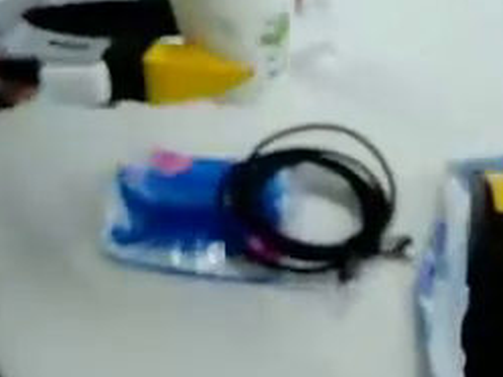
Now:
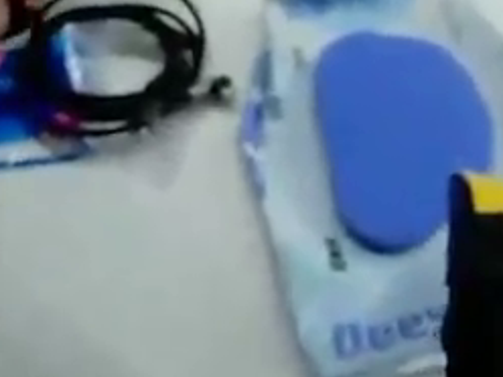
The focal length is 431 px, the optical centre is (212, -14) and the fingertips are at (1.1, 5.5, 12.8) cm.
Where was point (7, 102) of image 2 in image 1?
[200, 217]
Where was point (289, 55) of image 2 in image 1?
[462, 226]
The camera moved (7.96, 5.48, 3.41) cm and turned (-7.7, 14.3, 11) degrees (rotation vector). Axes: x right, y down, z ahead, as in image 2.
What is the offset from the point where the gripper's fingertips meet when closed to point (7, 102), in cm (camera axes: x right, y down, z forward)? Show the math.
Same point in image 1: (200, 217)
Lens distortion: too large to triangulate
Estimated depth ≈ 23.9 cm
Right of the camera ≈ -12.8 cm
Down from the camera ≈ 7.2 cm
Offset = (right, down, depth) - fingertips = (-12.8, 7.2, 23.9) - (1.1, 5.5, 12.8) = (-13.9, 1.7, 11.1) cm
Between the fingers? no
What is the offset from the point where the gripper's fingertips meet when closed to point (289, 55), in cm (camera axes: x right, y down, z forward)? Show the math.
Same point in image 1: (462, 226)
Lens distortion: too large to triangulate
Estimated depth ≈ 21.9 cm
Right of the camera = (x - centre x) * depth / focal length = (289 - 212) * 21.9 / 431 = 3.9 cm
Down from the camera = (y - centre y) * depth / focal length = (55 - (-14)) * 21.9 / 431 = 3.5 cm
Offset = (right, down, depth) - fingertips = (3.9, 3.5, 21.9) - (1.1, 5.5, 12.8) = (2.8, -2.0, 9.1) cm
Between the fingers? no
